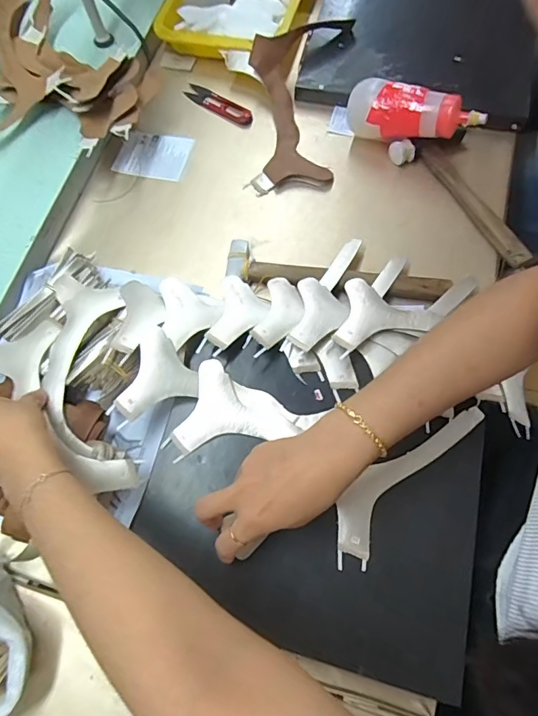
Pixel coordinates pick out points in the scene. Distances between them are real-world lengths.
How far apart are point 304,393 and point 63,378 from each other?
9.80 inches

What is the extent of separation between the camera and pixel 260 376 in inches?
18.54

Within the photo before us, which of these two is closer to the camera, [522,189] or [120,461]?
[120,461]

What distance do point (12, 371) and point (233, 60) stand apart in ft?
1.646

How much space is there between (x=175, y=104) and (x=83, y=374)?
0.420 metres

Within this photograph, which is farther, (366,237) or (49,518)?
(366,237)

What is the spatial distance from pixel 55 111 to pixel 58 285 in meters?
0.254

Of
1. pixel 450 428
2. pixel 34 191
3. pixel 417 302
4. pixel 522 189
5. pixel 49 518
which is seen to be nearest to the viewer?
pixel 49 518

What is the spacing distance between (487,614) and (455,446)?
144 millimetres

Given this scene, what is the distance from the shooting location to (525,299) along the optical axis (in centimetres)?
34.4

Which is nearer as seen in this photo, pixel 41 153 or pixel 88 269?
pixel 88 269

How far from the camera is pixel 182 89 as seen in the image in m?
0.658

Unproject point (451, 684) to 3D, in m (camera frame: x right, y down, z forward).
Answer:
(0.145, 0.261, 0.368)

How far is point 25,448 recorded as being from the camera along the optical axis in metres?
0.342

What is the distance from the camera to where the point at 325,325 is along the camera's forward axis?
47.4 centimetres

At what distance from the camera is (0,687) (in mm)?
377

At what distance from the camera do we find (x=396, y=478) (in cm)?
42.9

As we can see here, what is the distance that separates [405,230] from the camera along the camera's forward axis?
0.555 metres

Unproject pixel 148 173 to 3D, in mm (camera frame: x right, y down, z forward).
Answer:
(-160, -245, 605)

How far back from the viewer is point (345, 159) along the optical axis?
23.07 inches

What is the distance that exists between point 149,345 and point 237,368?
0.092 meters

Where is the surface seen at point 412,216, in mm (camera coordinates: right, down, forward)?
(176, -174, 559)

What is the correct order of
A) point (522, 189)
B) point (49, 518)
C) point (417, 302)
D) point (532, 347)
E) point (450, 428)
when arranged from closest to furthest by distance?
point (49, 518), point (532, 347), point (450, 428), point (417, 302), point (522, 189)
